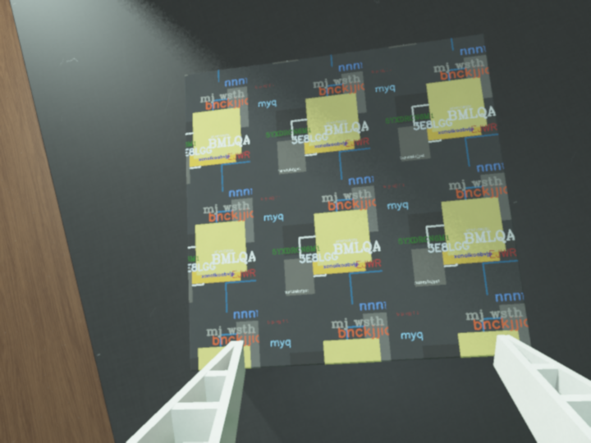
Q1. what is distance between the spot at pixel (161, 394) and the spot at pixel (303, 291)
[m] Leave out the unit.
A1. 0.154

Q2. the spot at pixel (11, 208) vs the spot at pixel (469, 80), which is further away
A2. spot at pixel (11, 208)

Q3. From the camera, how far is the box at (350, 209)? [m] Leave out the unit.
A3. 0.300

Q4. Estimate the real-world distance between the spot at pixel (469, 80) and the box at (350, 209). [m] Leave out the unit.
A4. 0.112

